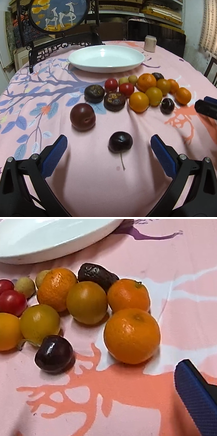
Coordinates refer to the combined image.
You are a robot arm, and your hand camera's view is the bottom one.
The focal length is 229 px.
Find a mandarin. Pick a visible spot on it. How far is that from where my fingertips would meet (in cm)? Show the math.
Where the fingertips would meet: at (83, 360), depth: about 12.9 cm
Mandarin: at (132, 336), depth: about 14.8 cm
Forward = object depth - fingertip depth = 14.8 - 12.9 = 1.9 cm
Right of the fingertips: about 3.2 cm
Down from the fingertips: about -1.1 cm
Total distance = sqrt(forward^2 + right^2 + down^2) = sqrt(1.9^2 + 3.2^2 + (-1.1)^2) = 3.9 cm
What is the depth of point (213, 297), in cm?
18.3
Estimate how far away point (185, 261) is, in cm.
23.2
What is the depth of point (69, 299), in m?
0.196
